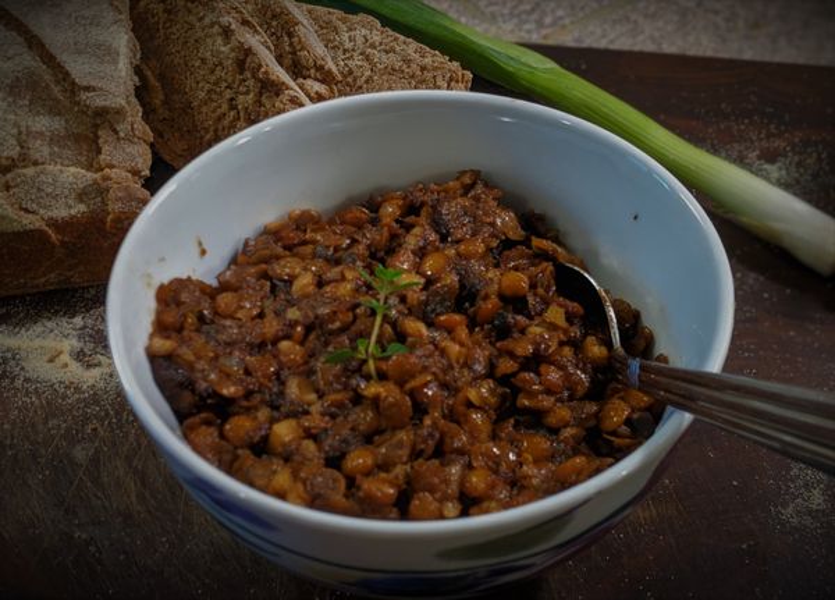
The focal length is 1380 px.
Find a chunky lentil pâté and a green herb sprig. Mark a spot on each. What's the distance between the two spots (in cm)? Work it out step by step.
Chunky lentil pâté: at (422, 401), depth ≈ 32.7 cm
Green herb sprig: at (380, 309), depth ≈ 33.9 cm
Offset across the image ≈ 2.4 cm
Depth offset = 33.9 - 32.7 = 1.2 cm
Total distance = √(offset across the image² + depth offset²) = √(2.4² + 1.2²) = 2.7 cm
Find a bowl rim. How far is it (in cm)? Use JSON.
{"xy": [407, 525], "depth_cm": 28.6}
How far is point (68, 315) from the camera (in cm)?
43.2
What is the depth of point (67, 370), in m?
0.412
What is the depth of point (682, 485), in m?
0.390
